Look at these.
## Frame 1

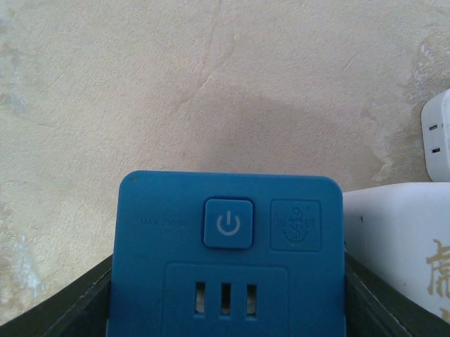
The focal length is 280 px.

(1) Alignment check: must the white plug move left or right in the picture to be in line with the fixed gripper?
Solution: Left.
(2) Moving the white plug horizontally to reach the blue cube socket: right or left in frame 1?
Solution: Left.
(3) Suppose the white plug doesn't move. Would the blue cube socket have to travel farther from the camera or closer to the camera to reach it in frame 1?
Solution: Farther.
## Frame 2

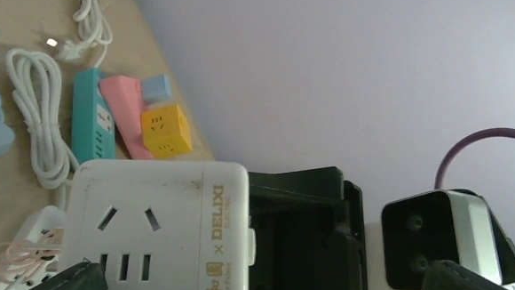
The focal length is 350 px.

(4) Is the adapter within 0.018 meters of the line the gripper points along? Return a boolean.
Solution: False
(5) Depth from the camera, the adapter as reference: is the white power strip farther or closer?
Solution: Farther.
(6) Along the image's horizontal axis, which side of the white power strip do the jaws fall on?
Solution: Right.
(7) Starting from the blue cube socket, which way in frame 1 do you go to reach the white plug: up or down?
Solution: Up.
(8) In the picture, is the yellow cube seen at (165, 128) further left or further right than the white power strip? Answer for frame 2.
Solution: Right.
